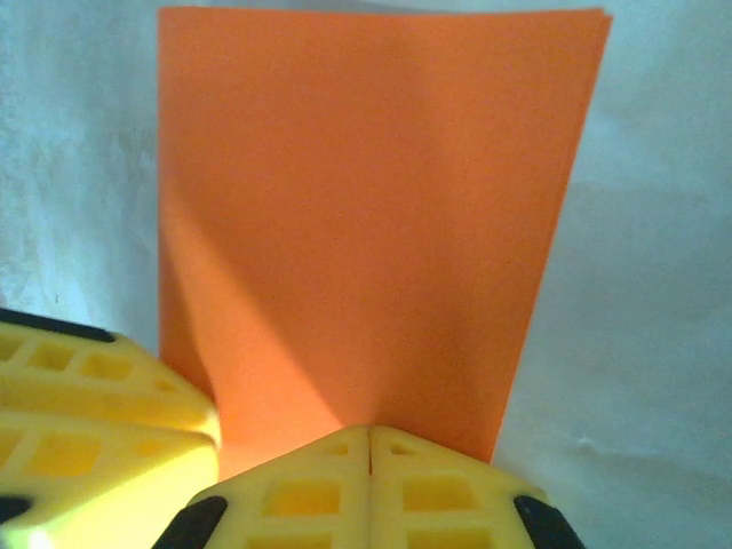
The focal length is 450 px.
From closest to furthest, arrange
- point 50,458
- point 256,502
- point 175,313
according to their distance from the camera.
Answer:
point 256,502, point 50,458, point 175,313

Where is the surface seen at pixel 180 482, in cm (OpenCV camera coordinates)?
(-3.9, 4.2, 9.2)

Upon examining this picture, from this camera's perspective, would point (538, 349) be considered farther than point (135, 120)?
No

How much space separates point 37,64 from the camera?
0.189m

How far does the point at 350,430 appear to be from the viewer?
86mm

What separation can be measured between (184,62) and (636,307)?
11.9cm

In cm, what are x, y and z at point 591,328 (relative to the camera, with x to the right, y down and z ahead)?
(3.3, 0.7, 6.5)

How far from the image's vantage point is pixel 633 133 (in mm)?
58

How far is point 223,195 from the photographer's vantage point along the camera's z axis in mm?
113

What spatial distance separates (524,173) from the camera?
0.219ft

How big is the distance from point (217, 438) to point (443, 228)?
0.085m

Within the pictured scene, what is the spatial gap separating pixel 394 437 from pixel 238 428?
57 millimetres

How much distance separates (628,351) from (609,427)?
12 mm

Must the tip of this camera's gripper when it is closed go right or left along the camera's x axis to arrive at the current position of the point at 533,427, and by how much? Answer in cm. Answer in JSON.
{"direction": "right", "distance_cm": 2.6}

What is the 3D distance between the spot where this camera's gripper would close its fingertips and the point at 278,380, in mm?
29

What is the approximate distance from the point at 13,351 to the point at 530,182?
11.8cm

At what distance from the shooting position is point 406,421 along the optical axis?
3.44 inches

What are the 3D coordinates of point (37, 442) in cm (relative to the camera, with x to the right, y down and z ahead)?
(-6.1, 3.0, 8.2)

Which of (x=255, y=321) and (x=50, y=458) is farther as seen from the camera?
(x=255, y=321)

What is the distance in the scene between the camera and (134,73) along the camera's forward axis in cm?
13.8

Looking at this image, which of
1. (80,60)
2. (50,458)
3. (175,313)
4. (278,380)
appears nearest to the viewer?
(50,458)

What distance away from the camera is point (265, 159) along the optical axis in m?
0.101

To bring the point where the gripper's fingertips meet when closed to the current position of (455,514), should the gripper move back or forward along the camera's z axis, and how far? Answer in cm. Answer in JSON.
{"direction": "back", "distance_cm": 3.3}

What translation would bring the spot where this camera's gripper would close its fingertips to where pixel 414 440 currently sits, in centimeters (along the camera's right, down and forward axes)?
(0.8, -0.6, -1.1)

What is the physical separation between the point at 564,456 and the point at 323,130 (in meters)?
0.072

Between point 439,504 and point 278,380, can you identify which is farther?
point 278,380

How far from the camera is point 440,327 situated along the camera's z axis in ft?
0.260
